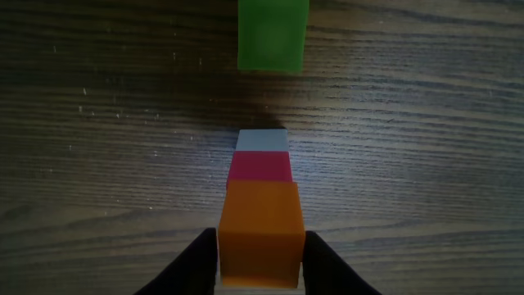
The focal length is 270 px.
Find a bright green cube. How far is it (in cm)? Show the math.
Position in the image: (272, 19)
Edge pixels: (238, 36), (304, 36)
Span in the image = 304 - 238 = 66 px
Actual span ≈ 2.5 cm
Depth = focal length · actual span / span in the image = 270 · 2.5 / 66 = 10.2 cm
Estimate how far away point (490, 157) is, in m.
0.149
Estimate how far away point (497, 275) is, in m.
0.192
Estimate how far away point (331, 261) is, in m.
0.071
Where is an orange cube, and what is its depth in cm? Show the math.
Position in the image: (260, 229)
Edge pixels: (218, 232), (304, 235)
Span in the image = √((304 - 218)² + (235 - 232)²) = 86 px
Actual span ≈ 2.5 cm
Depth = focal length · actual span / span in the image = 270 · 2.5 / 86 = 7.8 cm
